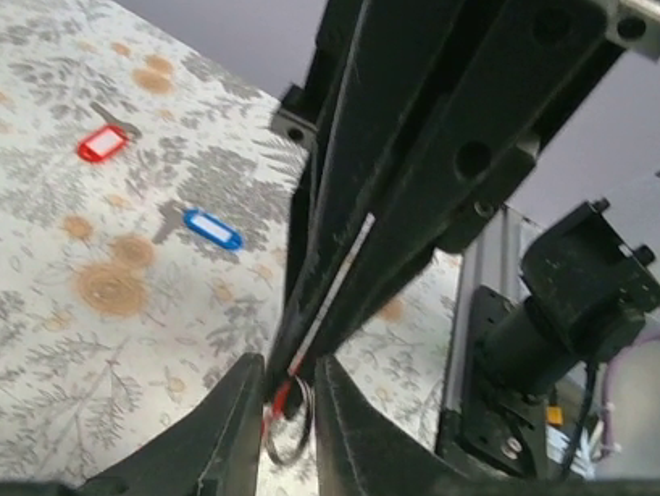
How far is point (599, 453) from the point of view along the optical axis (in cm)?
49.6

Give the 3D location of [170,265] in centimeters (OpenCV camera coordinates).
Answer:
(-10.9, 1.2, 42.5)

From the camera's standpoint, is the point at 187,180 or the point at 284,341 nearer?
the point at 284,341

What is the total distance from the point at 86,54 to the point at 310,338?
515 millimetres

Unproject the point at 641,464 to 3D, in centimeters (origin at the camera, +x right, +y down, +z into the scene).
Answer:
(25.7, 17.9, 51.6)

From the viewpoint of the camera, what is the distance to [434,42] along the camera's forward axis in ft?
0.445

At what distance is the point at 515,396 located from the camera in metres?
0.477

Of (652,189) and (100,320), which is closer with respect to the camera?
(100,320)

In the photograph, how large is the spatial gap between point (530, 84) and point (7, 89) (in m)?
0.463

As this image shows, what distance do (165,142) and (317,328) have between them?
0.413 m

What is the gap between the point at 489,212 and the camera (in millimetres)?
191

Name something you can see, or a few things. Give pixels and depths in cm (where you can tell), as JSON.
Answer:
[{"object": "keyring", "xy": [286, 438]}, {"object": "red-tagged key", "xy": [105, 142], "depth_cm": 48.4}, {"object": "blue-tagged key", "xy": [208, 230], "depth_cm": 46.9}]

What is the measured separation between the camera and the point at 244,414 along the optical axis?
0.338ft

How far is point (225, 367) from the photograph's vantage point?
38.2cm

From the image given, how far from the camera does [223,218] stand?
493mm

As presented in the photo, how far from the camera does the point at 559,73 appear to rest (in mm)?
133

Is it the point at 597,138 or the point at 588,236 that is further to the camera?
the point at 597,138

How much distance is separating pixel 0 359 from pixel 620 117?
0.649 m
